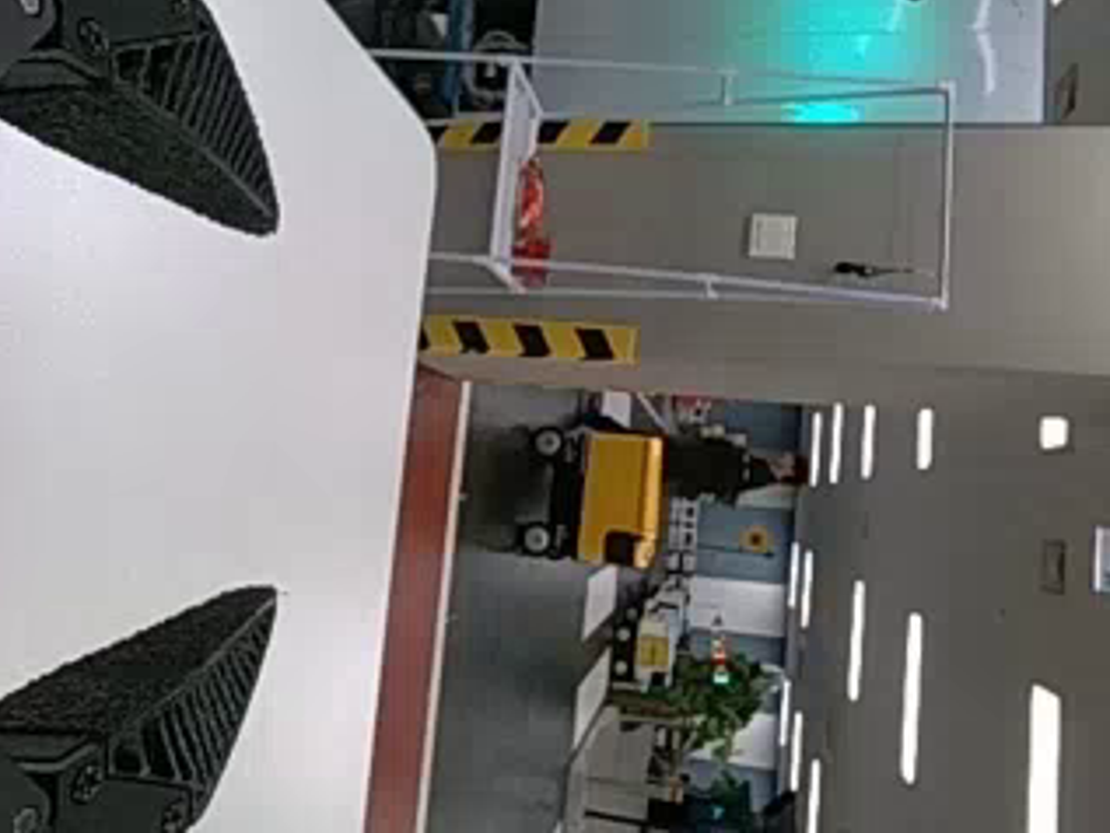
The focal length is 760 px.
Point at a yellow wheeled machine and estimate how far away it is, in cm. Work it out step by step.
Pixel: (604, 526)
Endpoints: (586, 558), (602, 437)
Size in the image = √((602 − 586)² + (558 − 437)²) = 122 px
True size ≈ 67.7 cm
Depth = focal length × true size / size in the image = 760 × 67.7 / 122 = 421.7 cm
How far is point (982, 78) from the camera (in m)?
2.162
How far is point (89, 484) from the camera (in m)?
0.323
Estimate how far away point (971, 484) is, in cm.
502.5
